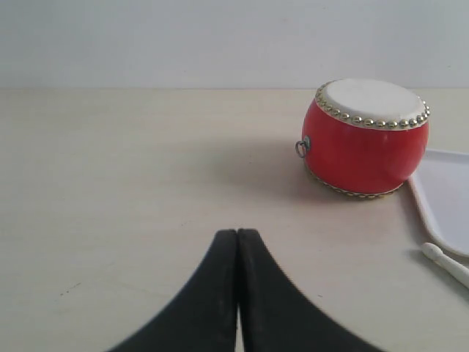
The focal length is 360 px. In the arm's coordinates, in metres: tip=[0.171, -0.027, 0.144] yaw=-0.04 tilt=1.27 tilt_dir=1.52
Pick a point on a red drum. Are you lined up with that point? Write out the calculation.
Red drum: pixel (366, 140)
Going straight down, the gripper lands: below the image
Gap right in the image ≈ 0.141 m
Gap up in the image ≈ 0.233 m
Image right, in the arm's axes = (cos(yaw), sin(yaw)) = (cos(-0.04), sin(-0.04)) = (0.999, -0.040)
Image up, in the arm's axes = (-sin(yaw), cos(yaw)) = (0.040, 0.999)
Move = gap right × image right + gap up × image up = 0.141 × (0.999, -0.040) + 0.233 × (0.040, 0.999) = (0.150, 0.227) m
Goal = tip + move = (0.171, -0.027) + (0.150, 0.227) = (0.321, 0.200) m
Length of the move = √(0.150² + 0.227²) = 0.272 m
Lined up (within 0.02 m)? 0.272 ≥ 0.02, so no
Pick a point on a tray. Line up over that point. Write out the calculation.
Tray: pixel (448, 209)
Going straight down, the gripper lands: below the image
Gap right in the image ≈ 0.251 m
Gap up in the image ≈ 0.216 m
Image right, in the arm's axes = (cos(yaw), sin(yaw)) = (cos(-0.04), sin(-0.04)) = (0.999, -0.040)
Image up, in the arm's axes = (-sin(yaw), cos(yaw)) = (0.040, 0.999)
Move = gap right × image right + gap up × image up = 0.251 × (0.999, -0.040) + 0.216 × (0.040, 0.999) = (0.259, 0.206) m
Goal = tip + move = (0.171, -0.027) + (0.259, 0.206) = (0.430, 0.179) m
Length of the move = √(0.259² + 0.206²) = 0.331 m
Already lined up (within 0.02 m)? 0.331 ≥ 0.02, so no
